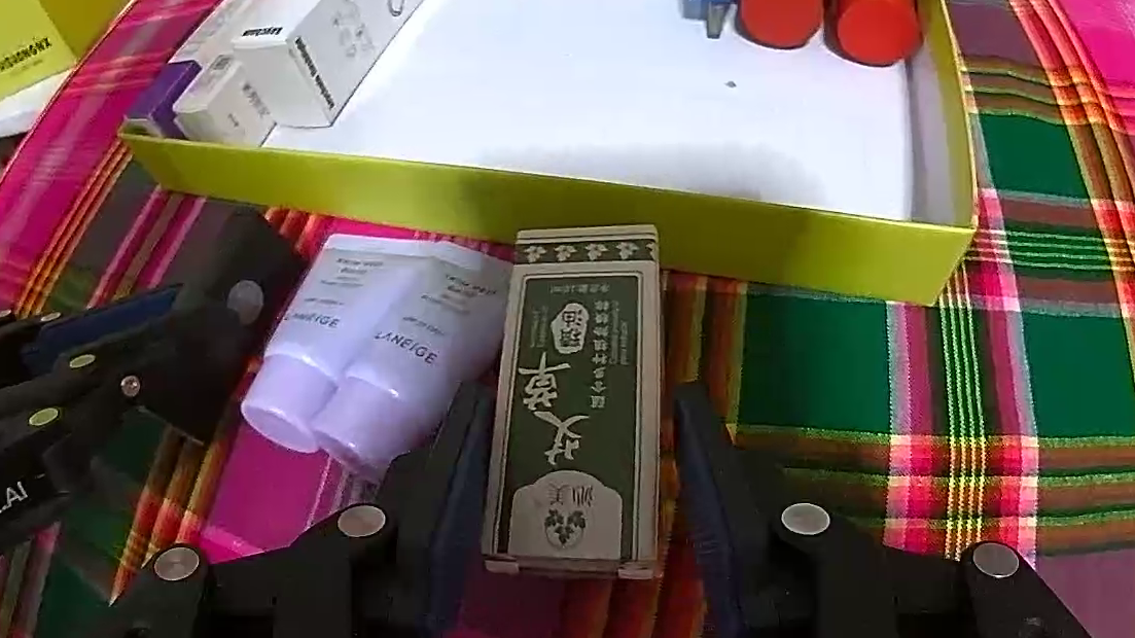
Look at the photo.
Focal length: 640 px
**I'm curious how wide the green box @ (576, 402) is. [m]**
About 0.030 m.

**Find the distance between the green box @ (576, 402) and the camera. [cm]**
About 11.3 cm.

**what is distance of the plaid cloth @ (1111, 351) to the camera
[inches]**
About 5.0 in.

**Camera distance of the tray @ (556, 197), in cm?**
About 15.0 cm.

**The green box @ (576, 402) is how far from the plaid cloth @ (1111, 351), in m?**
About 0.145 m.

